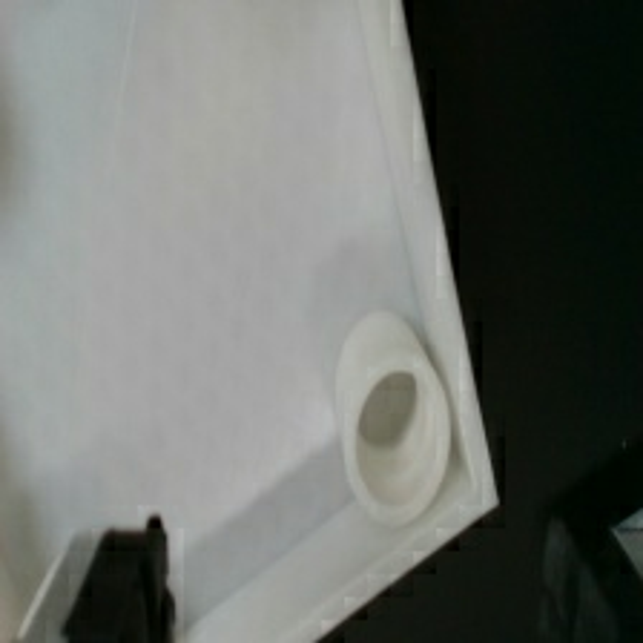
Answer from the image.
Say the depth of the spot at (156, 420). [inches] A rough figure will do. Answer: 6
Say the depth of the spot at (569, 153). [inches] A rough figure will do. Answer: 6
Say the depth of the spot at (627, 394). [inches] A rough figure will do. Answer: 7
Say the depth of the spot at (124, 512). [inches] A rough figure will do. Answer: 6
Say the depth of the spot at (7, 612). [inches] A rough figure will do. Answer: 6
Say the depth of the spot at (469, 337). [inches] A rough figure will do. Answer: 6
